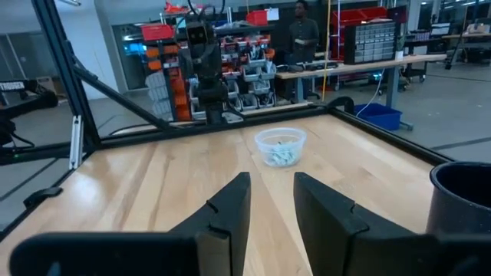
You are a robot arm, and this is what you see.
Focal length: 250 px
Along the gripper's pointing direction, the black cup lies ahead of the fingertips by 149 millimeters.
Relative to the end effector, the black cup falls on the right.
